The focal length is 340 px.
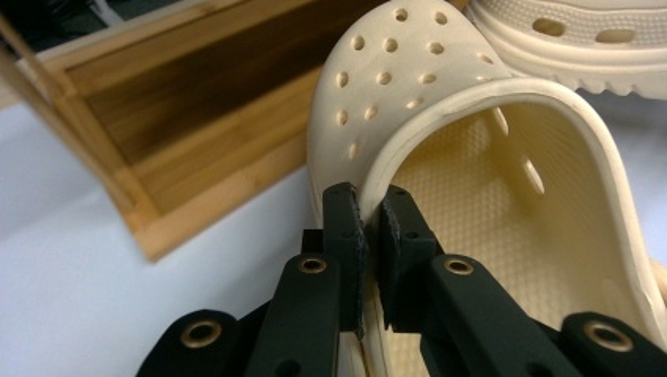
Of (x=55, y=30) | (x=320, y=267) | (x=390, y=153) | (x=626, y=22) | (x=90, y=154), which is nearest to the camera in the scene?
(x=320, y=267)

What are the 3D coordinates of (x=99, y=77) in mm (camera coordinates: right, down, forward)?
(-199, -95, 288)

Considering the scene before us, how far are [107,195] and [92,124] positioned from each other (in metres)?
0.07

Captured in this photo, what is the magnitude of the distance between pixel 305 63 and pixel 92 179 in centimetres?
19.3

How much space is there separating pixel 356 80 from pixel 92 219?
193 millimetres

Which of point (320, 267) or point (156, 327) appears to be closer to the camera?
point (320, 267)

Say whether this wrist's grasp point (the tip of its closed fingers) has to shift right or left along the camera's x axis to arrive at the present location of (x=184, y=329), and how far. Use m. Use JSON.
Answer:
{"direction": "left", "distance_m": 0.035}

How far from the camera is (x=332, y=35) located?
335mm

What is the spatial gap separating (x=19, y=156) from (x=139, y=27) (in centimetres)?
16.0

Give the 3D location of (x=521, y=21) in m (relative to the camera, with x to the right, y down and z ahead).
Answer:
(0.135, -0.121, 0.243)

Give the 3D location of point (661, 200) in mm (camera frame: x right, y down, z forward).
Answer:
(240, 8, 249)

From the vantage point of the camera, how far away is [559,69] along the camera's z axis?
0.24 m

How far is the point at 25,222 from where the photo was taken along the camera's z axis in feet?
0.72

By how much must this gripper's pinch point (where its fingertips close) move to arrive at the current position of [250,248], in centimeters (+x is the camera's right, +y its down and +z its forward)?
(-6.2, 3.0, 10.1)

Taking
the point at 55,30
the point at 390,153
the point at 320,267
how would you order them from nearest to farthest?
the point at 320,267 < the point at 390,153 < the point at 55,30

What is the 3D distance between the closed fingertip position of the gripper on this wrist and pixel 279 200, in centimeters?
13.0

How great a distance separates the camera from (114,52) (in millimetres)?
306

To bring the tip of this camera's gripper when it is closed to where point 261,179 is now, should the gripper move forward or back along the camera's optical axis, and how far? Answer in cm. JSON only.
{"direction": "forward", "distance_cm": 12.3}

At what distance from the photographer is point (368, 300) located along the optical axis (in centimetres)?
9.0

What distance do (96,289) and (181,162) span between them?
0.10 metres

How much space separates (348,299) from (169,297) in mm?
157

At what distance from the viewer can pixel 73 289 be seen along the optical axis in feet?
0.65

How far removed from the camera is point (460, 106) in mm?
95

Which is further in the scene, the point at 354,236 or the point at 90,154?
the point at 90,154

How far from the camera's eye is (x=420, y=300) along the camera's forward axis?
0.260 ft

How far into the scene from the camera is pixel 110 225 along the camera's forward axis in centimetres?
21.9

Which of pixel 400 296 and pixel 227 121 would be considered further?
pixel 227 121
